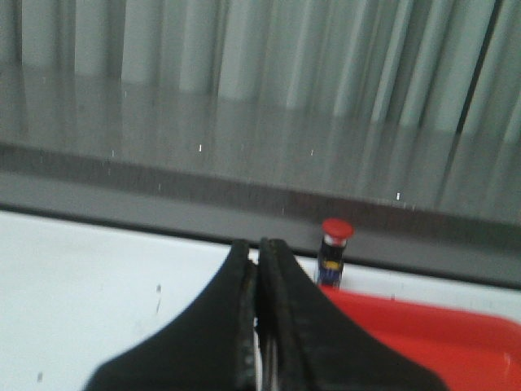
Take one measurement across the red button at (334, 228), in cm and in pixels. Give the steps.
Real size ≈ 3.7 cm
Opposite edges: (323, 228), (353, 228)
Size in pixels = 353 - 323 = 30 px
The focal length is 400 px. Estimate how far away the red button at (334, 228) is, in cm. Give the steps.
Distance from the camera = focal length * real size / size in pixels = 400 * 3.7 / 30 = 49.3 cm
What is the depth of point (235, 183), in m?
0.53
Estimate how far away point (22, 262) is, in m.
0.46
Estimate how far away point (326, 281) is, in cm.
48.7
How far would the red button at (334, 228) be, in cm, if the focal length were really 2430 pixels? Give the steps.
Distance from the camera = focal length * real size / size in pixels = 2430 * 3.7 / 30 = 299.7 cm
